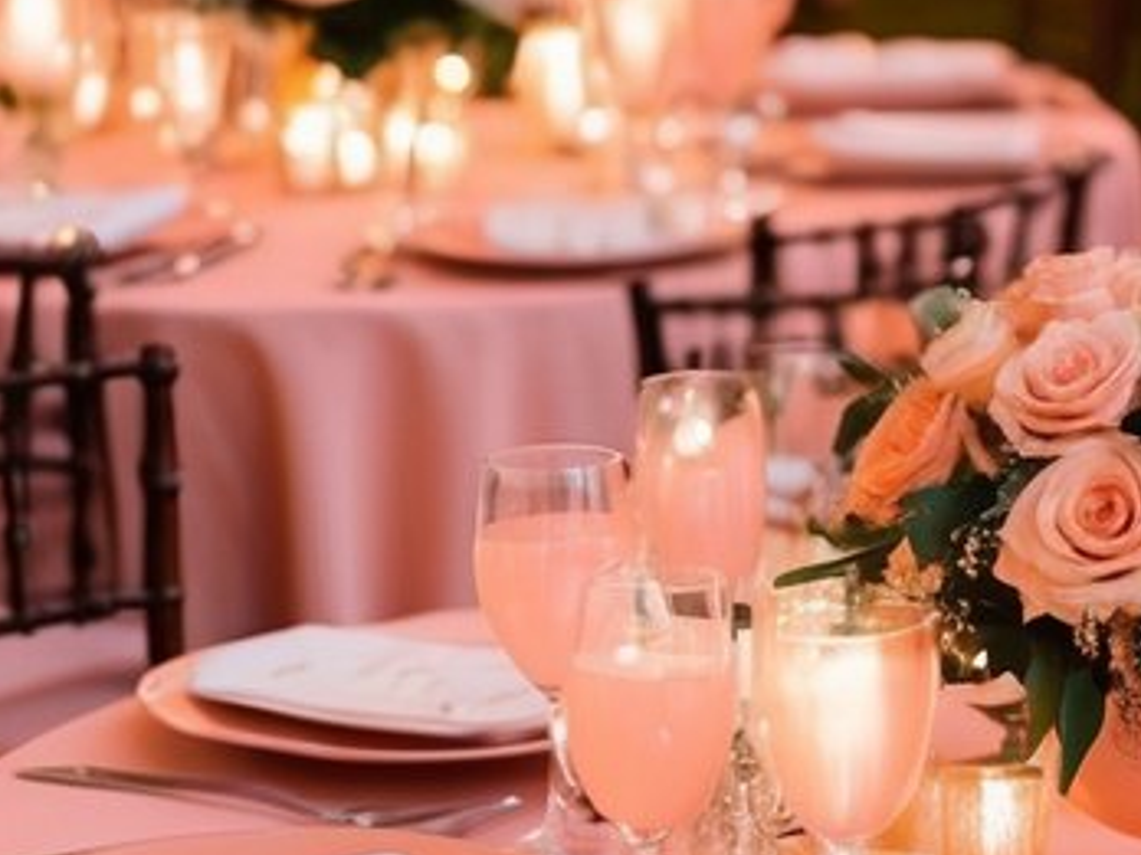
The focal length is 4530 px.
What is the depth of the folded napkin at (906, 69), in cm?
473.4
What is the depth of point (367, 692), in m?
2.49
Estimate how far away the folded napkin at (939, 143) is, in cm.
437.1
